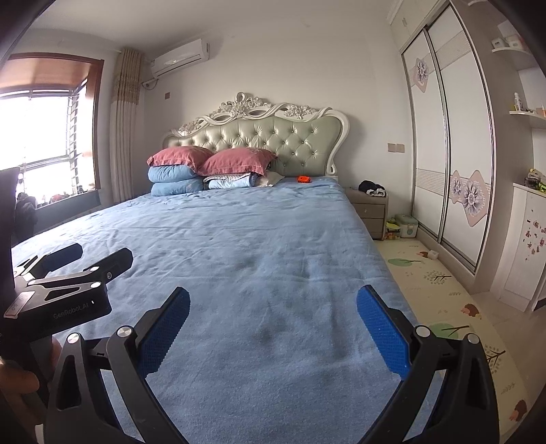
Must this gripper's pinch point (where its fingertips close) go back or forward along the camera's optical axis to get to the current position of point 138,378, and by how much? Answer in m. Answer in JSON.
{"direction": "back", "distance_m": 0.087}

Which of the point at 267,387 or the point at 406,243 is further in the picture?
the point at 406,243

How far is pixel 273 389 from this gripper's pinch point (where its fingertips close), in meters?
0.116

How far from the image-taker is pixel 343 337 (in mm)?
222

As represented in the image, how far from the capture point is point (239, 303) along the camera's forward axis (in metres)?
0.297

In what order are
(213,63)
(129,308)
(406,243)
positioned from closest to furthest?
(129,308)
(406,243)
(213,63)

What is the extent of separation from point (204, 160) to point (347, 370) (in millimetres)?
1895

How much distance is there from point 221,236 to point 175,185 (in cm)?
141.0

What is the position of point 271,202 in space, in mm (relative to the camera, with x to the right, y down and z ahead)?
(-1, -129, 984)

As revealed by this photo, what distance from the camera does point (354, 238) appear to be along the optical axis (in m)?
0.534

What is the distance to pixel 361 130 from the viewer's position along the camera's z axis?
5.920ft

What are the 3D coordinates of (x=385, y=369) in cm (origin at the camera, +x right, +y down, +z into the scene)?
(11.9, 14.7, 16.0)

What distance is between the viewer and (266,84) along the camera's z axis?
183.7cm

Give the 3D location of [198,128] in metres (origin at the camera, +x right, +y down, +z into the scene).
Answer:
(-0.832, -1.143, 2.065)

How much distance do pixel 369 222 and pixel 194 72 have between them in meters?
2.610

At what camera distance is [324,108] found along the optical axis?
1750 millimetres

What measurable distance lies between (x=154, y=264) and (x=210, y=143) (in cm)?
196.7

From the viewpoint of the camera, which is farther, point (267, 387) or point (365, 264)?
point (365, 264)

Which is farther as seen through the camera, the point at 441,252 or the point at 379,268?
the point at 441,252

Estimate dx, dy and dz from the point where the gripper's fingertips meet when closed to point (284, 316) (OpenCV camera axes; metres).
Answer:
(0.016, 0.080, 0.138)

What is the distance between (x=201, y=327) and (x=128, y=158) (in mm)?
2534

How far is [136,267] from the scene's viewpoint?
0.415m

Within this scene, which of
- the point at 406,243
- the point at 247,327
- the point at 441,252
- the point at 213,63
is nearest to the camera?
the point at 247,327

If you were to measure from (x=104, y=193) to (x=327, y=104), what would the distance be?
258.3 centimetres

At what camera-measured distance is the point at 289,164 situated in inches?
76.85

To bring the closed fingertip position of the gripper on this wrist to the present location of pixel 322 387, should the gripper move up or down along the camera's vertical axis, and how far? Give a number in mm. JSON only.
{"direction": "down", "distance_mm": 113}

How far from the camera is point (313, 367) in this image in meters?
0.179
